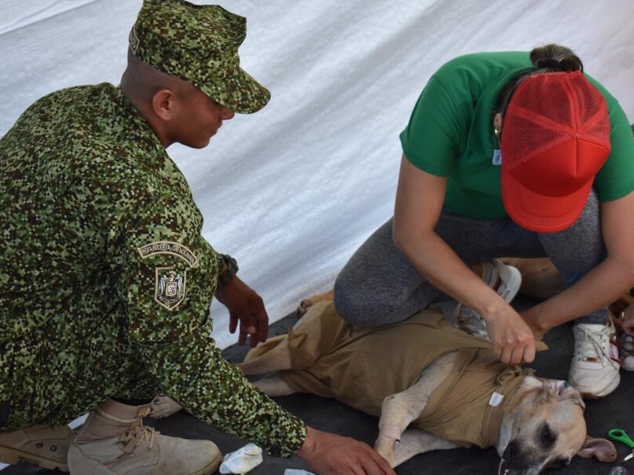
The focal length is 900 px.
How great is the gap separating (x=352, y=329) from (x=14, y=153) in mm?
1267

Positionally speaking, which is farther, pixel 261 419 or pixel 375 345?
pixel 375 345

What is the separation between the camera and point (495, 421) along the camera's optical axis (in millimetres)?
2627

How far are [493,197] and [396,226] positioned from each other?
1.18 feet

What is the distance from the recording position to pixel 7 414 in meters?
2.28

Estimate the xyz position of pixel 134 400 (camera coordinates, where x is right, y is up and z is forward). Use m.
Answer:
(-0.52, -0.46, 2.53)

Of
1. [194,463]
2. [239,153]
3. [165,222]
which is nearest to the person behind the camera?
[165,222]

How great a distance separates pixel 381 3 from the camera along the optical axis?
345cm

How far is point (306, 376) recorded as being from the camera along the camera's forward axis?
2.98 m

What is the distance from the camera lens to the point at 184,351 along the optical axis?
2054 millimetres

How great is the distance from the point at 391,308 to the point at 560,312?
0.51 meters

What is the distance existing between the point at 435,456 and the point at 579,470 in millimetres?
407

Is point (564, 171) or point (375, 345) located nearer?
point (564, 171)

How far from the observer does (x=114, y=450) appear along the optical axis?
2568mm

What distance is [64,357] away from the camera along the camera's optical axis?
2.31 m

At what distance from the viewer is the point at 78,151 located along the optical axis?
2.04m

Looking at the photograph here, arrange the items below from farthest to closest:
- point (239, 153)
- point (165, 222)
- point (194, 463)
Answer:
point (239, 153) > point (194, 463) > point (165, 222)

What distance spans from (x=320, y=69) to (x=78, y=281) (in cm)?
147

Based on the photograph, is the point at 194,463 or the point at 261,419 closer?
the point at 261,419

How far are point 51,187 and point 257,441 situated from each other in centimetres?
77

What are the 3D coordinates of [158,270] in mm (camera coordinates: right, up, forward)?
(-348, -74, 1974)

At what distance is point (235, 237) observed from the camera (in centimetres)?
333

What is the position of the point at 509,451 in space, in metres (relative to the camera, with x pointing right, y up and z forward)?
(0.54, -0.60, 2.53)
